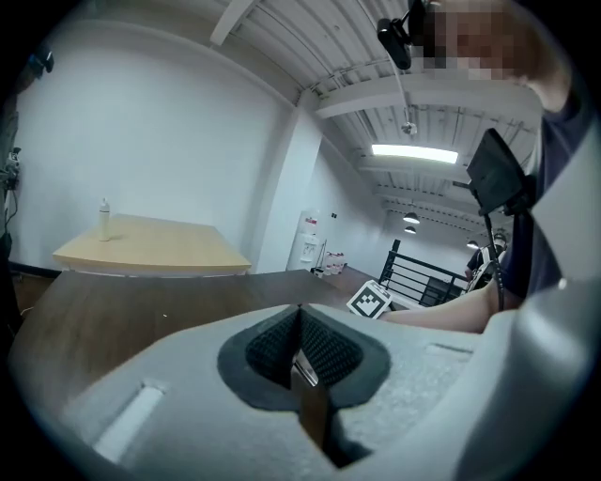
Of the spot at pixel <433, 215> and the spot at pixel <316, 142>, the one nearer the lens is the spot at pixel <316, 142>.
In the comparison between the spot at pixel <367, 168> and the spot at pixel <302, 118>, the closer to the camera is the spot at pixel <302, 118>.
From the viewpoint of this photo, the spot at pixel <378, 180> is 13.2ft away.
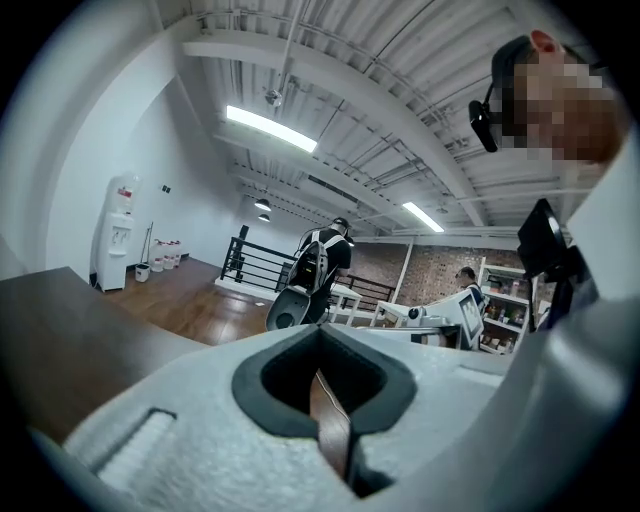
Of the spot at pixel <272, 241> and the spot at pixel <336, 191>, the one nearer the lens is the spot at pixel <336, 191>.
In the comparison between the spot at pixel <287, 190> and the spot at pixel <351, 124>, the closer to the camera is the spot at pixel <351, 124>.
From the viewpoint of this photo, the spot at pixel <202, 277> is 8.5ft away.
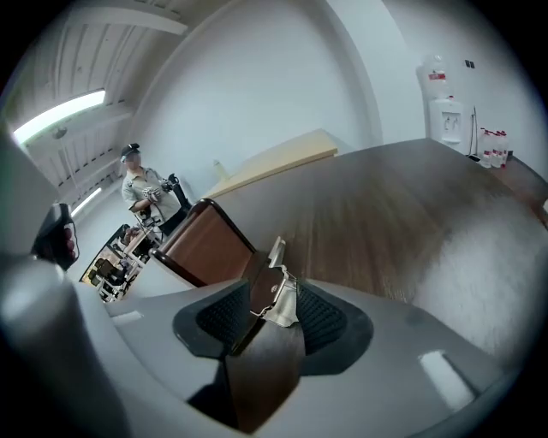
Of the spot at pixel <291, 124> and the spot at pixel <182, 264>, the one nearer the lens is the spot at pixel <182, 264>.
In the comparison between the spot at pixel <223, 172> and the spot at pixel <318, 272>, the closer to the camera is the spot at pixel <318, 272>.
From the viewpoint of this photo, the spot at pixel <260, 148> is 4.9ft away.
